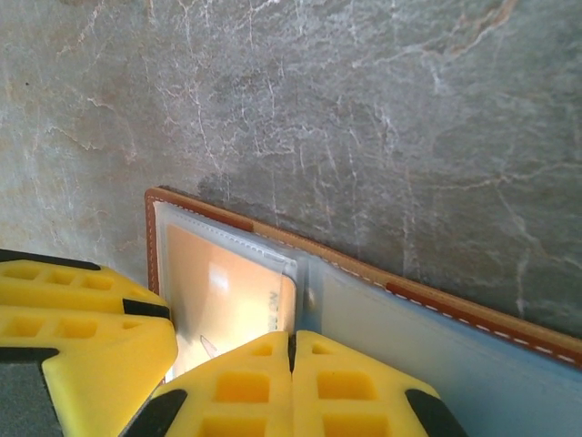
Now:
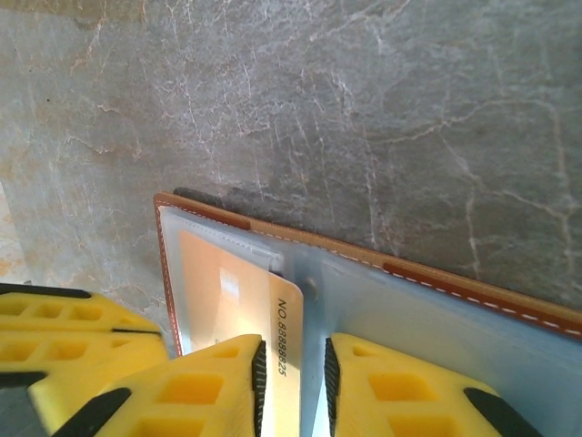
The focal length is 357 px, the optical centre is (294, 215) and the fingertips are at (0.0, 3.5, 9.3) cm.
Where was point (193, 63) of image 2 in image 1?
[207, 70]
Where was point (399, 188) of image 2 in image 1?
[441, 238]
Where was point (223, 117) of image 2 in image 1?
[238, 133]
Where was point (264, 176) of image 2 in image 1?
[281, 201]
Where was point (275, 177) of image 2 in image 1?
[295, 205]
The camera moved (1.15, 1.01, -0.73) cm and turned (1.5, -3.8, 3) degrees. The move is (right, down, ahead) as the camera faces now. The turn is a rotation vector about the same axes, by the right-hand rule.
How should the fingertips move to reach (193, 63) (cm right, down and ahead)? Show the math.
In image 1: (207, 70)
Lens distortion: small
With the camera's turn undone = (207, 70) rotated by (-1.5, 3.8, -3) degrees = (225, 87)
Shift in x = 225 - 193 = 32 px
Pixels from centre = 225 - 294 = -69 px
Depth = (focal length * move right - pixels from centre * move ahead) / shift = (357 * 1.15 - (-69) * (-0.73)) / 32 = (410.55 - 50.37) / 32 = 360.18 / 32 = 11.3 cm
Right of the camera = (x - centre x) * depth / focal length = (193 - 294) * 11.3 / 357 = -3.2 cm
Down from the camera = (y - centre y) * depth / focal length = (63 - 215) * 11.3 / 357 = -4.8 cm
From the fingertips = (right, down, depth) - fingertips = (-3.2, -4.8, 11.3) - (0.0, 3.5, 9.3) = (-3.2, -8.3, 2.0) cm
Would closing now pinch that exact spot? no
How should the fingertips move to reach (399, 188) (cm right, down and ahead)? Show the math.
In image 1: (441, 238)
Lens distortion: small
With the camera's turn undone = (441, 238) rotated by (-1.5, 3.8, -3) degrees = (471, 240)
Shift in x = 471 - 399 = 72 px
Pixels from centre = 471 - 294 = 177 px
Depth = (focal length * move right - pixels from centre * move ahead) / shift = (357 * 1.15 - 177 * (-0.73)) / 72 = (410.55 - (-129.21)) / 72 = 539.76 / 72 = 7.5 cm
Right of the camera = (x - centre x) * depth / focal length = (399 - 294) * 7.5 / 357 = 2.2 cm
Down from the camera = (y - centre y) * depth / focal length = (188 - 215) * 7.5 / 357 = -0.6 cm
From the fingertips = (right, down, depth) - fingertips = (2.2, -0.6, 7.5) - (0.0, 3.5, 9.3) = (2.2, -4.1, -1.8) cm
Would closing now pinch that exact spot? no
